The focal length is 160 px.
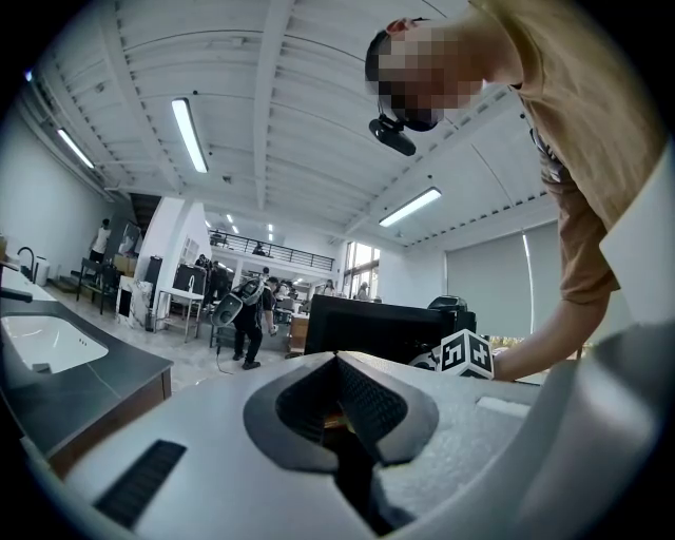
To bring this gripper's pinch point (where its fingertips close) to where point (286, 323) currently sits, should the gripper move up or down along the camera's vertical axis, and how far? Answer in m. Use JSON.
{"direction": "down", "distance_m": 1.301}

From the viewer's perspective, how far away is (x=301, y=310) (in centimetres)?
374.0

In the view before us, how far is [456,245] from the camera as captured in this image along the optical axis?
293.4 centimetres

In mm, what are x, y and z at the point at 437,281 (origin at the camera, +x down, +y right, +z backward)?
(247, 2353, -3325)

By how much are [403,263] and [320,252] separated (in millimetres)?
2582

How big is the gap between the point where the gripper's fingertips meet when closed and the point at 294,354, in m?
3.093

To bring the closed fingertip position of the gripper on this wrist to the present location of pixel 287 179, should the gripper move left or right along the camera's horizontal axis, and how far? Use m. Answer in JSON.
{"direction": "left", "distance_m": 0.828}

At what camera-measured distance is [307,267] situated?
4812mm

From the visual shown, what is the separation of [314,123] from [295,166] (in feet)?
2.516

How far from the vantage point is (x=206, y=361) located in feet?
5.627

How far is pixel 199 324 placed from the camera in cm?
238.5

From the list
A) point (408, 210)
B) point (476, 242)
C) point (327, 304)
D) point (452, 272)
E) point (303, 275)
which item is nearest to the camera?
point (327, 304)

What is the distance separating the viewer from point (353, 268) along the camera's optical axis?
4982 mm

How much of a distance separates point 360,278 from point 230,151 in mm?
4414

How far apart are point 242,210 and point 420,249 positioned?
4.291 m

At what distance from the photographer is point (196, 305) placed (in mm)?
2486

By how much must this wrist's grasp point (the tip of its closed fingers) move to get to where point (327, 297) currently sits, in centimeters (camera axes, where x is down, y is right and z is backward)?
(0.8, -2.7, -23.9)

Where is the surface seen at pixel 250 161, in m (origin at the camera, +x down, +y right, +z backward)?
(-1.704, -1.340, -2.014)

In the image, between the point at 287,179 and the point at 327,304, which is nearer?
the point at 327,304

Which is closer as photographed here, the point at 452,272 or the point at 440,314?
the point at 440,314

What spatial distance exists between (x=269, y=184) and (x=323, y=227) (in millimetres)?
1439

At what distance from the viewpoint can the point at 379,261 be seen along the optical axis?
191.24 inches

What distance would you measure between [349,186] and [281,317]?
3390 millimetres

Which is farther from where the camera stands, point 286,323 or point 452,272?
point 286,323

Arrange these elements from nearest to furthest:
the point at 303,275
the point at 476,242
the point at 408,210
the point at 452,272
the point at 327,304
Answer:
1. the point at 327,304
2. the point at 408,210
3. the point at 476,242
4. the point at 452,272
5. the point at 303,275

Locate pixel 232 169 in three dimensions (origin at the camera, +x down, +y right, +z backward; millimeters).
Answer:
(-1718, -1753, -2127)

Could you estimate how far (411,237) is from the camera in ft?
12.276
